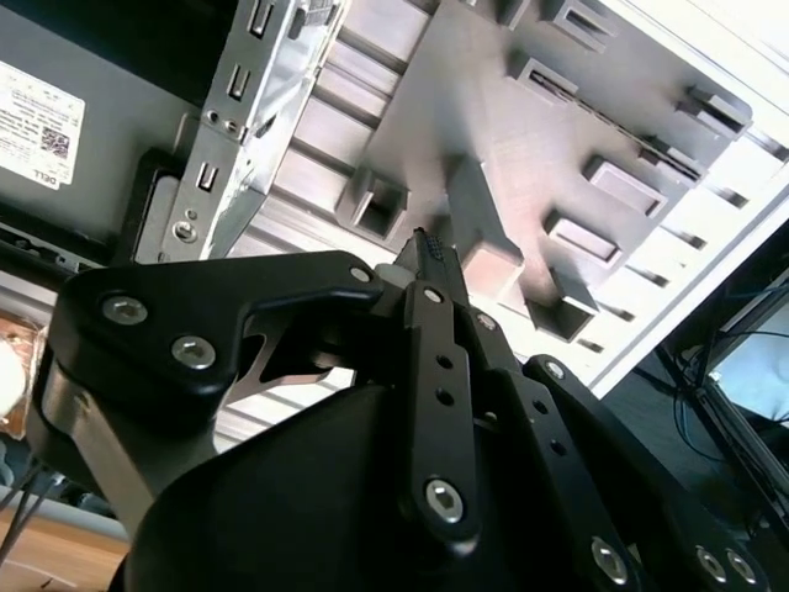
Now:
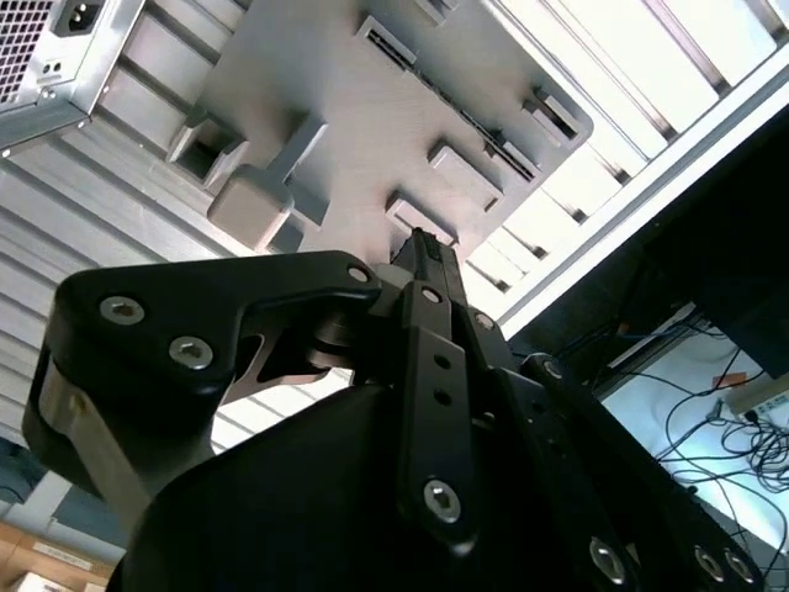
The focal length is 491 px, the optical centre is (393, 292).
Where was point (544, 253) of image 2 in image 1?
[702, 243]
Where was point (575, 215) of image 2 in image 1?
[733, 199]
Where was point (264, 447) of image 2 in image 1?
on the gripper
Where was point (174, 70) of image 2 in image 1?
[338, 141]
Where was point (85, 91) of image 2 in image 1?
[262, 175]
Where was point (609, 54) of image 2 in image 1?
[766, 39]
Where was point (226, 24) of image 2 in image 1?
[384, 90]
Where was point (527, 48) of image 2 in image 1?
[678, 53]
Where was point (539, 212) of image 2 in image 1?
[696, 205]
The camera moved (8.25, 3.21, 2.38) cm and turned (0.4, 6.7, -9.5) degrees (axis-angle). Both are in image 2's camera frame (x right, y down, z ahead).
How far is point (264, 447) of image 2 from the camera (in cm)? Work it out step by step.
In image 1: it moves with the camera, so can't triangulate
Depth ≈ 7.0 cm
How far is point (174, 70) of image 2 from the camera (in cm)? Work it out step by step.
In image 1: (338, 141)
Lens distortion: small
Without the rotation = (338, 141) rotated by (-0.4, -6.7, 9.5) degrees = (305, 130)
Parallax in x = 305 - 174 = 131 px
Pixels from centre = 305 - 393 = -88 px
Depth = (focal length * move right - pixels from centre * move ahead) / parallax = (491 * 8.25 - (-88) * 2.38) / 131 = (4050.75 - (-209.44)) / 131 = 4260.19 / 131 = 32.5 cm
